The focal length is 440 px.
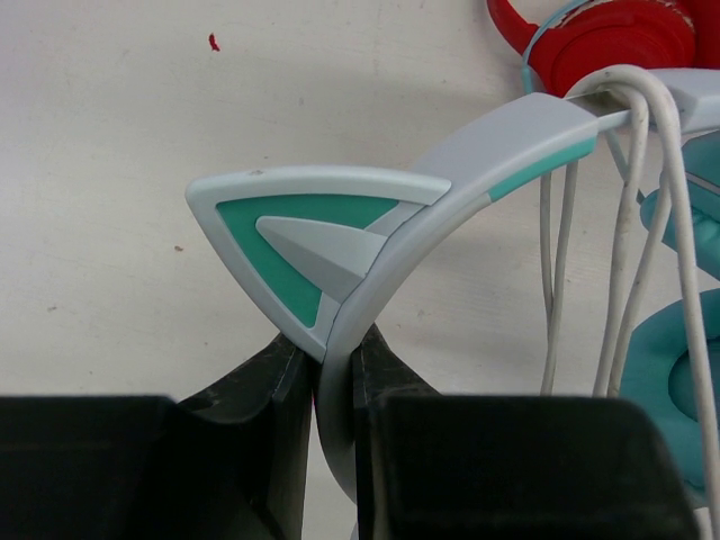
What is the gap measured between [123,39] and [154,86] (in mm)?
48

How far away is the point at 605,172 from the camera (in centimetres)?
33.4

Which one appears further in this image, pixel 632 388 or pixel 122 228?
pixel 122 228

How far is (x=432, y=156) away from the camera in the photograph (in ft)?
0.313

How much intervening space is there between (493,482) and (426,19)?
38.4 centimetres

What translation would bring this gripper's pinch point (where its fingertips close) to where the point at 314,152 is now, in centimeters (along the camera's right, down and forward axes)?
(-2.4, -11.3, 20.0)

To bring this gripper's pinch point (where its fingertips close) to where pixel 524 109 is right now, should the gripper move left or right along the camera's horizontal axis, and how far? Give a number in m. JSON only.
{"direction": "right", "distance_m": 0.042}

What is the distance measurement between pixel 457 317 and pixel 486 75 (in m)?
0.189

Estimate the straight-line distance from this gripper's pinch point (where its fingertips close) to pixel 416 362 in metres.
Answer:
0.208

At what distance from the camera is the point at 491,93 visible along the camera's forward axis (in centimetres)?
34.0

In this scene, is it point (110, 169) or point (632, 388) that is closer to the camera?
point (632, 388)

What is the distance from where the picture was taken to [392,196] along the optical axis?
9.0cm

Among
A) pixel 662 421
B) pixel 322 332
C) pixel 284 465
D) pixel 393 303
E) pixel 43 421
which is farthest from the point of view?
pixel 393 303

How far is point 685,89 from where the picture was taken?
9.0 centimetres

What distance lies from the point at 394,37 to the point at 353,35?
3.2 cm

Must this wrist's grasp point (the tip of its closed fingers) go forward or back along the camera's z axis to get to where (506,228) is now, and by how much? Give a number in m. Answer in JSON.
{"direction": "forward", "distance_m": 0.189}

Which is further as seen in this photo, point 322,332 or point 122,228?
point 122,228

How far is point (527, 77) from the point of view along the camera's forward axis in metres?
0.313

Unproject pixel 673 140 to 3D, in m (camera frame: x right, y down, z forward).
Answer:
(0.065, -0.027, 0.089)

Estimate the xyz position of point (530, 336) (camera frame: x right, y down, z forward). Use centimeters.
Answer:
(13.7, 4.8, 33.7)

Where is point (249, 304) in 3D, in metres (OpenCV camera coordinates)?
(-0.082, 0.024, 0.353)

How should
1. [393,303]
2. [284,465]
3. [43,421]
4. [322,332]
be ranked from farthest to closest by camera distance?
1. [393,303]
2. [322,332]
3. [284,465]
4. [43,421]

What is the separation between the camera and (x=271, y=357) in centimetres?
10.2

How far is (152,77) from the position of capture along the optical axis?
360 mm

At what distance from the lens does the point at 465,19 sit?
0.342 meters

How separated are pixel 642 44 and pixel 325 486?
1.226 ft

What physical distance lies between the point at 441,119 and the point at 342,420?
0.284 m
